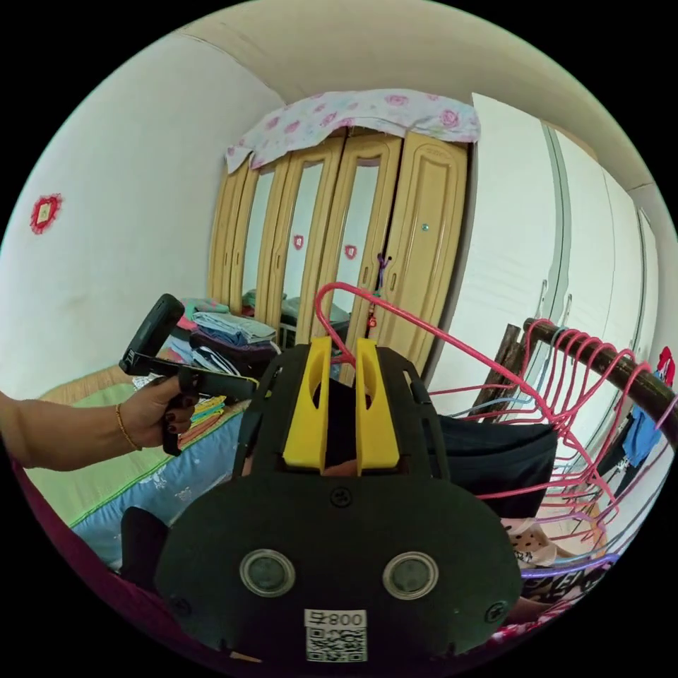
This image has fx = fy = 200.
(1) Does the spot at pixel 445,263 lie farther from the camera than the spot at pixel 277,404?
Solution: yes
(2) I'm trying to tell which is farther from the camera, the spot at pixel 308,215 or the spot at pixel 479,249.
Solution: the spot at pixel 308,215
(3) Out of the spot at pixel 222,194 and the spot at pixel 399,235, which is closer in?
Solution: the spot at pixel 399,235
(4) What's the depth of the spot at pixel 426,224 in this frame?
Solution: 1131 millimeters
